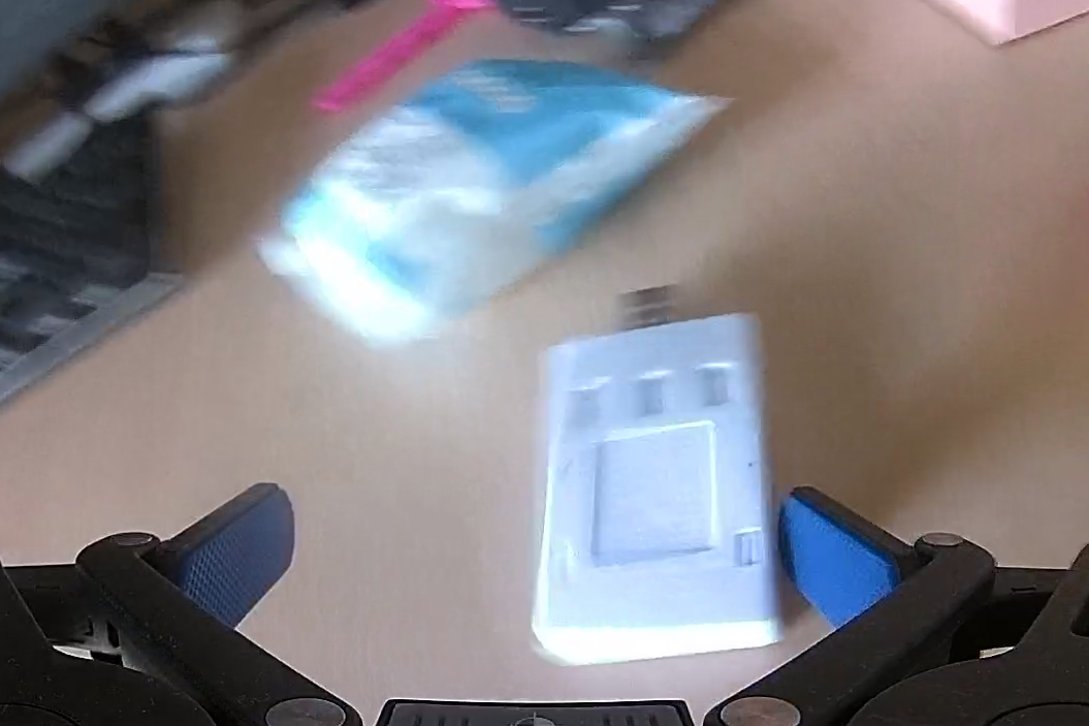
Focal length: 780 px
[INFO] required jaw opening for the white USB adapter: 4.7 centimetres.
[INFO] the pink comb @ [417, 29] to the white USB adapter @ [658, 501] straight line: 28.1 centimetres.
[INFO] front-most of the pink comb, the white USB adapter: The white USB adapter.
